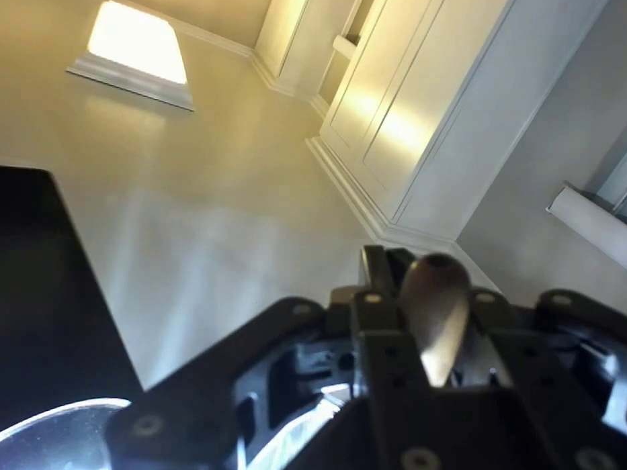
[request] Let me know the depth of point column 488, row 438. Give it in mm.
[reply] roughly 86 mm
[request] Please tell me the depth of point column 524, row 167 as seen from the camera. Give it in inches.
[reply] roughly 68.2 in
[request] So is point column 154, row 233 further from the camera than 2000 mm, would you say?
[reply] no
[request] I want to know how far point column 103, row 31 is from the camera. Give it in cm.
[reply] roughly 236.1 cm
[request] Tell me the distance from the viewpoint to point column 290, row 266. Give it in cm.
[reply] roughly 135.3 cm
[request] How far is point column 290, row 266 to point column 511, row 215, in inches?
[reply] roughly 33.9 in
